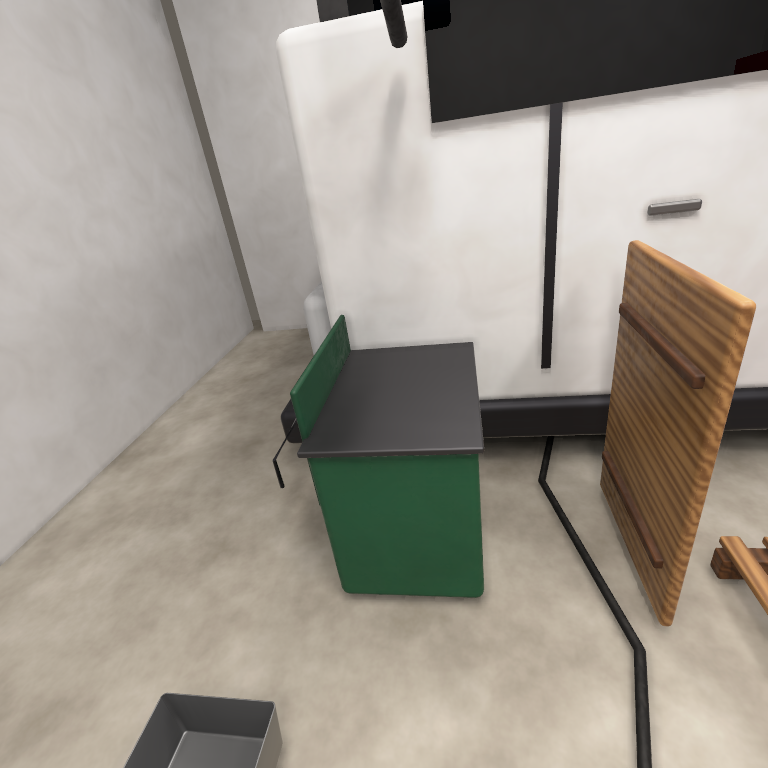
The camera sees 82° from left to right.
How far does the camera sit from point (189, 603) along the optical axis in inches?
87.73

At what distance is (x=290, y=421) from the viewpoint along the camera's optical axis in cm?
280.6

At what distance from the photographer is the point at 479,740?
156.0 cm

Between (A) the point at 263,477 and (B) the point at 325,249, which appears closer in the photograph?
(B) the point at 325,249

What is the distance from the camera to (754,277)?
2103 mm

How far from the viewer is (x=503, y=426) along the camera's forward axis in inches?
102.80

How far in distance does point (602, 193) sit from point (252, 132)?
4.05m

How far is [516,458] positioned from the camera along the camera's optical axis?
2.88 metres

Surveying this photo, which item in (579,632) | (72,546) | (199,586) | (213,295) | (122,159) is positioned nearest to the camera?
(579,632)

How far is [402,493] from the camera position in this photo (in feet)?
5.83

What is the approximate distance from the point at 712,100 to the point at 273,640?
2.96 m

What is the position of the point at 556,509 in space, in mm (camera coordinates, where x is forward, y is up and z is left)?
(2408, -683, -938)

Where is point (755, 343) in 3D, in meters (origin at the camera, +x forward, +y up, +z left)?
(2.247, 0.206, -1.886)

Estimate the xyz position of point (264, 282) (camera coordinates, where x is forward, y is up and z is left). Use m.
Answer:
(5.517, 1.265, 1.490)

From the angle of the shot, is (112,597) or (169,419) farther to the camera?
(169,419)

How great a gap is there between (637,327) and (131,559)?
9.388 feet

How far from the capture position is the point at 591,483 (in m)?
2.59

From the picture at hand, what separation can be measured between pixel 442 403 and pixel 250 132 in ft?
14.10

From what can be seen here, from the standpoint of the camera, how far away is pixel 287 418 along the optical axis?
280.3 cm

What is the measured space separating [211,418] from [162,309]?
119.6 centimetres

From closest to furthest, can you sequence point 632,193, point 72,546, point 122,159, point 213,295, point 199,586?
1. point 632,193
2. point 199,586
3. point 72,546
4. point 122,159
5. point 213,295

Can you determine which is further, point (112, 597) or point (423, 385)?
point (112, 597)

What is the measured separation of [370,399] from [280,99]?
159.01 inches
